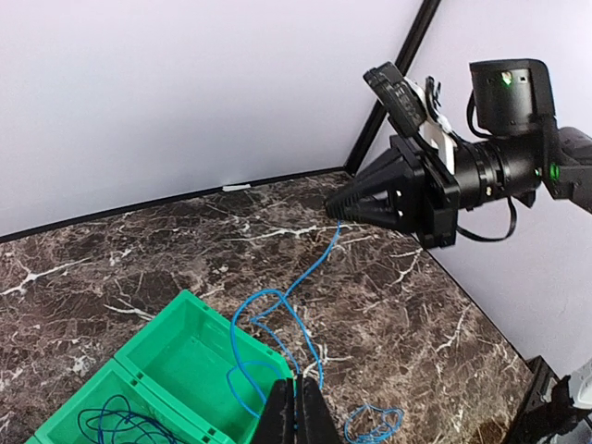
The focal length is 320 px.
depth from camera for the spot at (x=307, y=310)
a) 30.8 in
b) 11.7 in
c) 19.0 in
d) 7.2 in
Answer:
c
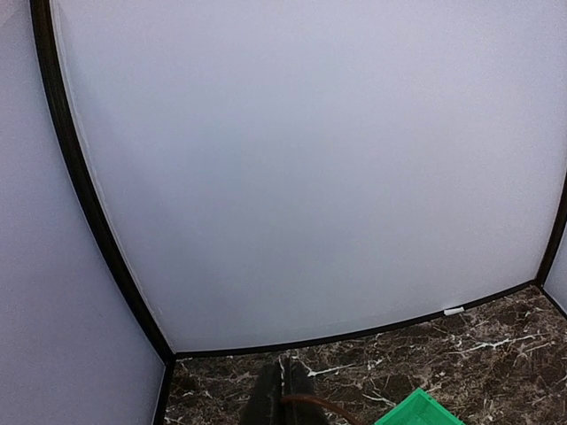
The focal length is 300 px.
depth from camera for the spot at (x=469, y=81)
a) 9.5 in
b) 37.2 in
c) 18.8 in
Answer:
c
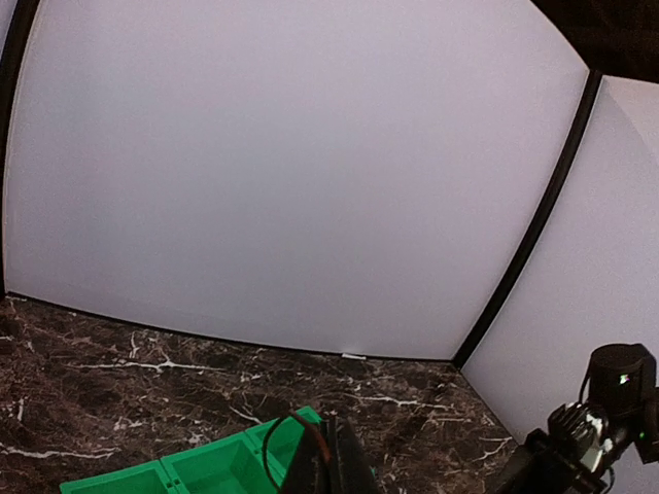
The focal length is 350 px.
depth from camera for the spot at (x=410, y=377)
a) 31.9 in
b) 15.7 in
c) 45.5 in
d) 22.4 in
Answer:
a
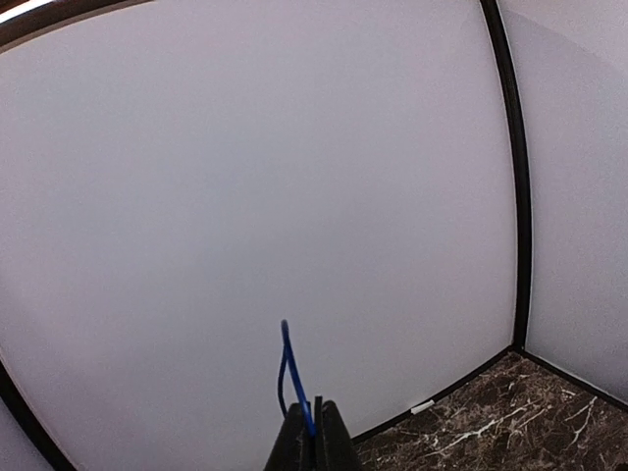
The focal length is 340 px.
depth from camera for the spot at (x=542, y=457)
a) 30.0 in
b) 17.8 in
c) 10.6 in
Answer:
b
